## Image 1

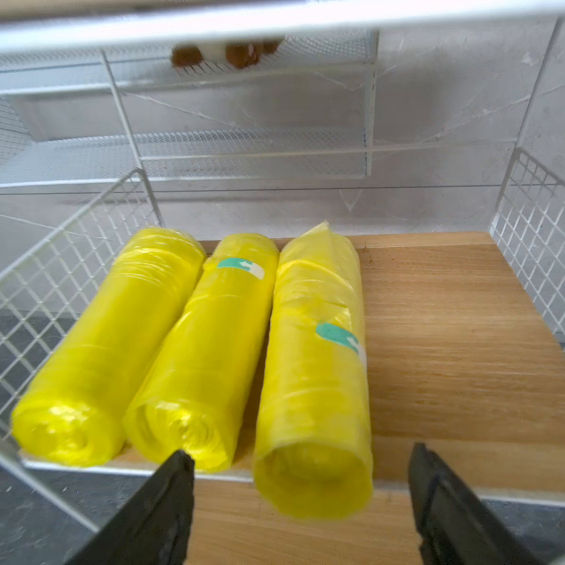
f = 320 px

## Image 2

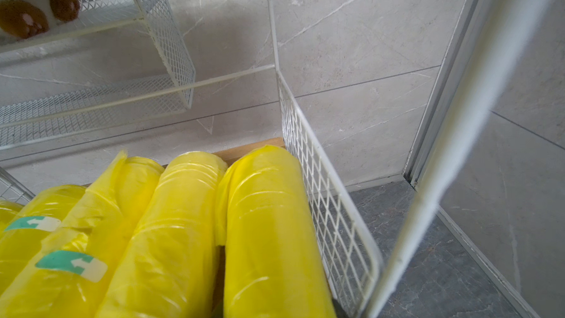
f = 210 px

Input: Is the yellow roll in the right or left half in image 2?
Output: left
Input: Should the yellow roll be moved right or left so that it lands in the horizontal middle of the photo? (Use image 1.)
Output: right
